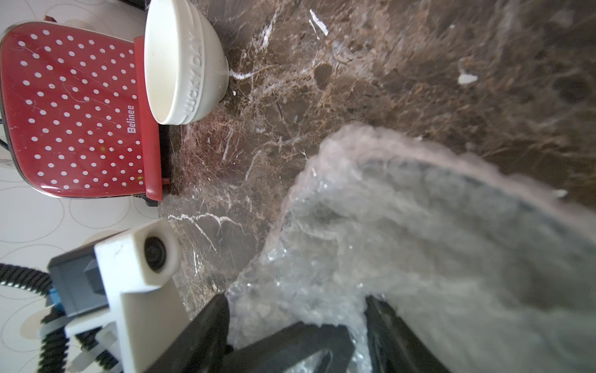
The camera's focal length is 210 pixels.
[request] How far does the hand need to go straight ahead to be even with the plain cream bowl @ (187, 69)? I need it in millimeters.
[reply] About 138 millimeters.
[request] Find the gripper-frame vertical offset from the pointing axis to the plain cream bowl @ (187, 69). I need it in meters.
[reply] It's 0.091 meters up in the gripper's frame.
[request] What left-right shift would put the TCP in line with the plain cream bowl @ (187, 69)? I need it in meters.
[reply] 0.096 meters left, roughly.
